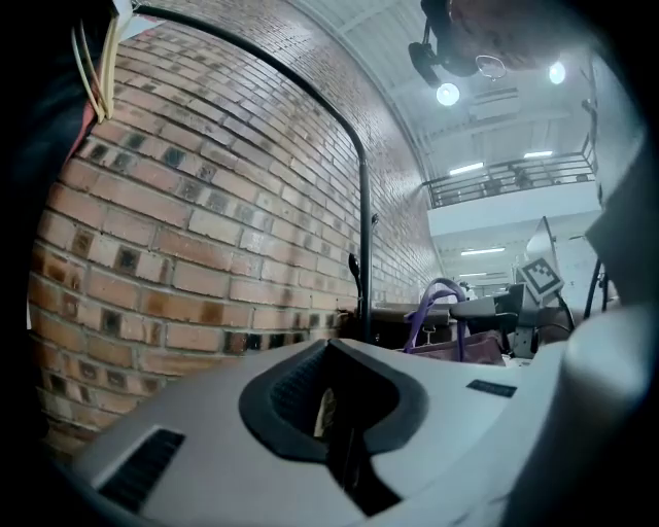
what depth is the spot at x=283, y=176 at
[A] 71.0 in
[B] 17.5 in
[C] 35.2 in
B
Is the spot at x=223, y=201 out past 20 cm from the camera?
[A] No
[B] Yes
B
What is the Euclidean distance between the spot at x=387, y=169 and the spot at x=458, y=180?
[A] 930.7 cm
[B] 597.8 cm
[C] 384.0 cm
C
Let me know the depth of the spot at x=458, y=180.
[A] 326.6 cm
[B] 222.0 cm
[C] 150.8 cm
A
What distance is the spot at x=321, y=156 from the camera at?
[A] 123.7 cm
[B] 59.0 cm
B
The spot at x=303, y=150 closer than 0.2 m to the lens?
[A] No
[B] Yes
A
